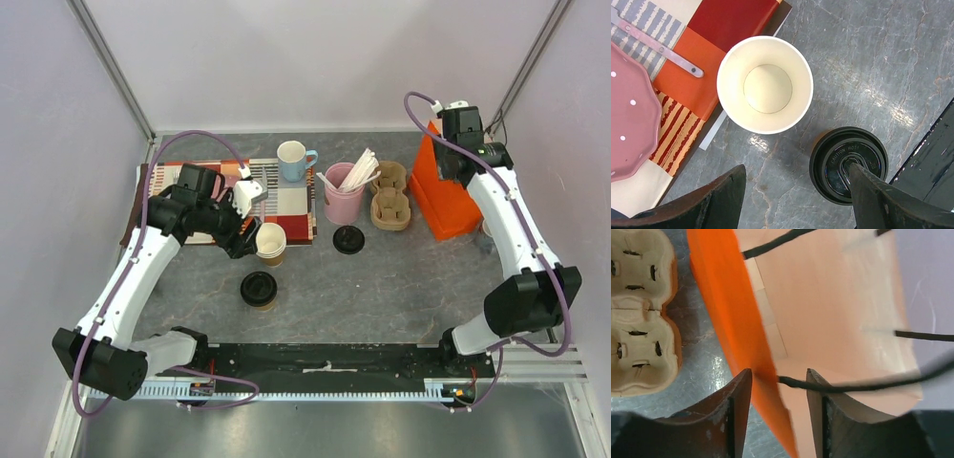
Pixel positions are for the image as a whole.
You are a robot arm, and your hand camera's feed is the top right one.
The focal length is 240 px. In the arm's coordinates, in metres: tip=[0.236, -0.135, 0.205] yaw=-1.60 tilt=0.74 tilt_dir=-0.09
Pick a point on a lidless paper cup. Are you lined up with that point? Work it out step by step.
Lidless paper cup: at (764, 84)
Spot straight below the gripper: (791, 132)
Error right in the image ~ -0.033 m
Error up in the image ~ 0.064 m
Image right, in the arm's axes = (cos(yaw), sin(yaw)) = (cos(-1.60), sin(-1.60)) = (-0.029, -1.000)
Image up, in the arm's axes = (-sin(yaw), cos(yaw)) = (1.000, -0.029)
Move = error right * image right + error up * image up = -0.033 * (-0.029, -1.000) + 0.064 * (1.000, -0.029) = (0.065, 0.031) m
New position = tip + move = (0.236, -0.135) + (0.065, 0.031) = (0.301, -0.104) m
Distance to move = sqrt(0.065**2 + 0.031**2) = 0.072 m
Lined up (within 0.02 m)? 0.072 >= 0.02, so no
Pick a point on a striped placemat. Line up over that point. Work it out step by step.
Striped placemat: at (733, 20)
Spot straight below the gripper: (791, 132)
Error right in the image ~ -0.073 m
Error up in the image ~ 0.149 m
Image right, in the arm's axes = (cos(yaw), sin(yaw)) = (cos(-1.60), sin(-1.60)) = (-0.029, -1.000)
Image up, in the arm's axes = (-sin(yaw), cos(yaw)) = (1.000, -0.029)
Move = error right * image right + error up * image up = -0.073 * (-0.029, -1.000) + 0.149 * (1.000, -0.029) = (0.151, 0.069) m
New position = tip + move = (0.236, -0.135) + (0.151, 0.069) = (0.387, -0.066) m
Distance to move = sqrt(0.151**2 + 0.069**2) = 0.166 m
Already lined up (within 0.02 m)? 0.166 >= 0.02, so no
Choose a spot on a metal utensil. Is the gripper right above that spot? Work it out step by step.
Metal utensil: at (656, 46)
Spot straight below the gripper: (791, 132)
Error right in the image ~ -0.173 m
Error up in the image ~ 0.115 m
Image right, in the arm's axes = (cos(yaw), sin(yaw)) = (cos(-1.60), sin(-1.60)) = (-0.029, -1.000)
Image up, in the arm's axes = (-sin(yaw), cos(yaw)) = (1.000, -0.029)
Move = error right * image right + error up * image up = -0.173 * (-0.029, -1.000) + 0.115 * (1.000, -0.029) = (0.120, 0.170) m
New position = tip + move = (0.236, -0.135) + (0.120, 0.170) = (0.356, 0.035) m
Distance to move = sqrt(0.120**2 + 0.170**2) = 0.208 m
Lined up (within 0.02 m)? 0.208 >= 0.02, so no
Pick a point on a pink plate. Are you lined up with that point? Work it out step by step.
Pink plate: at (625, 113)
Spot straight below the gripper: (791, 132)
Error right in the image ~ -0.219 m
Error up in the image ~ 0.030 m
Image right, in the arm's axes = (cos(yaw), sin(yaw)) = (cos(-1.60), sin(-1.60)) = (-0.029, -1.000)
Image up, in the arm's axes = (-sin(yaw), cos(yaw)) = (1.000, -0.029)
Move = error right * image right + error up * image up = -0.219 * (-0.029, -1.000) + 0.030 * (1.000, -0.029) = (0.036, 0.218) m
New position = tip + move = (0.236, -0.135) + (0.036, 0.218) = (0.272, 0.083) m
Distance to move = sqrt(0.036**2 + 0.218**2) = 0.221 m
Lined up (within 0.02 m)? 0.221 >= 0.02, so no
